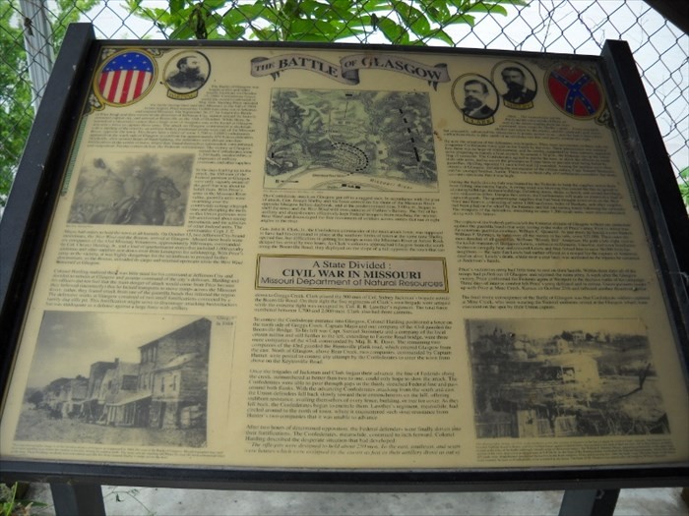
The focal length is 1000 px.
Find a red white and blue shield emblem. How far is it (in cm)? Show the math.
Pixel: (125, 78)
Endpoints: (98, 97), (152, 58)
Size in pixels = sqrt((152 - 98)^2 + (97 - 58)^2) = 67 px
Physical size ≈ 11.1 cm
Depth = focal length * physical size / size in pixels = 1000 * 11.1 / 67 = 165.7 cm
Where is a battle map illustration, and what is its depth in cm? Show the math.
Pixel: (349, 142)
Endpoints: (269, 138), (432, 145)
Size in pixels = sqrt((432 - 269)^2 + (145 - 138)^2) = 163 px
Physical size ≈ 26.5 cm
Depth = focal length * physical size / size in pixels = 1000 * 26.5 / 163 = 162.6 cm
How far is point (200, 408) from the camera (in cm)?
142.5
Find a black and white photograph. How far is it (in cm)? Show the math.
Pixel: (563, 378)
Endpoints: (472, 371), (657, 386)
Size in pixels = sqrt((657 - 472)^2 + (386 - 371)^2) = 186 px
Physical size ≈ 27.3 cm
Depth = focal length * physical size / size in pixels = 1000 * 27.3 / 186 = 146.8 cm
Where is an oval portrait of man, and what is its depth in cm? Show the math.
Pixel: (474, 97)
Endpoints: (461, 76), (491, 122)
Size in pixels = sqrt((491 - 461)^2 + (122 - 76)^2) = 55 px
Physical size ≈ 9.3 cm
Depth = focal length * physical size / size in pixels = 1000 * 9.3 / 55 = 169.1 cm
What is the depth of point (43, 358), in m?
1.448
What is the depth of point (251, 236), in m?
1.525
